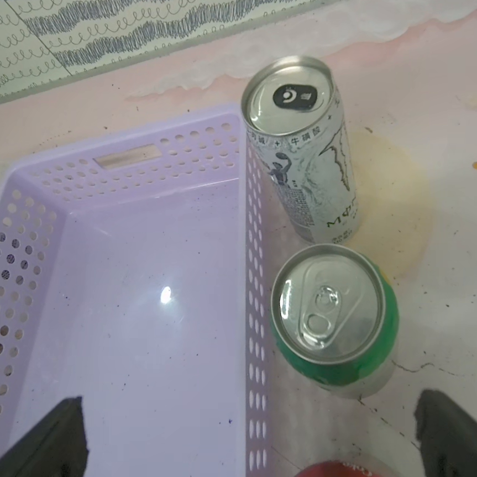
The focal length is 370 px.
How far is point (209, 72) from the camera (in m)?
0.47
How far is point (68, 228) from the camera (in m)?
0.42
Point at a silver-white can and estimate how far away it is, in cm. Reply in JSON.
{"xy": [292, 100], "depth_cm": 20.6}
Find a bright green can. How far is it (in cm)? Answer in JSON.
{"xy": [336, 319], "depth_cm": 17.5}
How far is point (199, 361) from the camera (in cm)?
30.2
